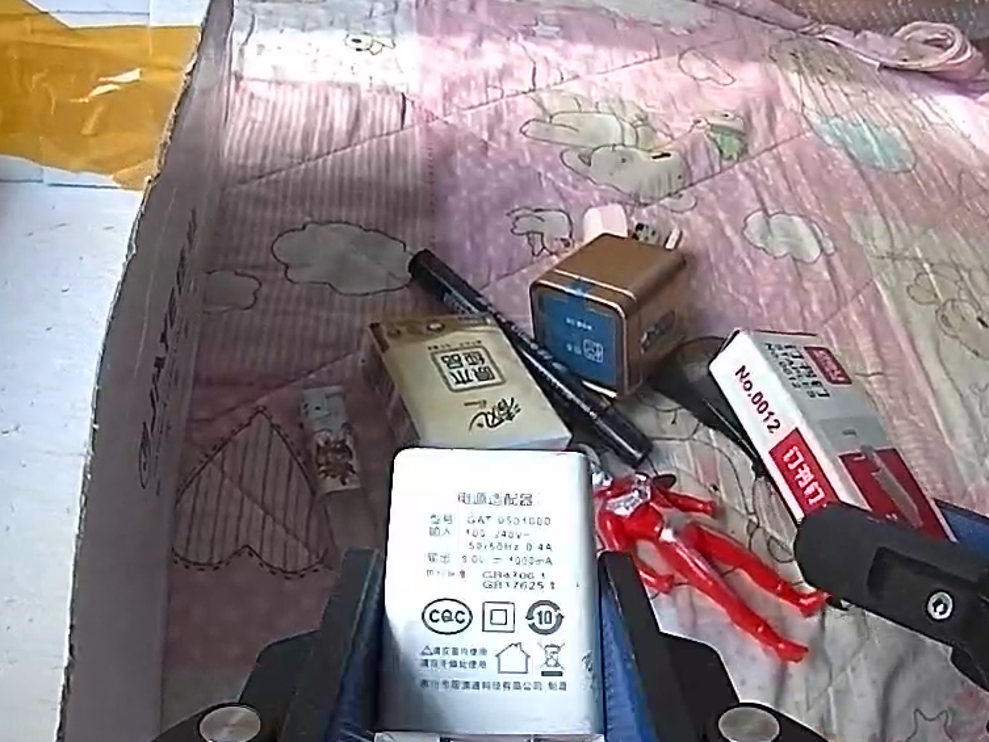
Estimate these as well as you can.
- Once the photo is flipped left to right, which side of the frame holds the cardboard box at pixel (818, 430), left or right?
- Left
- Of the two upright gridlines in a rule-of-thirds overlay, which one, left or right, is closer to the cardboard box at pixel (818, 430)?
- Right
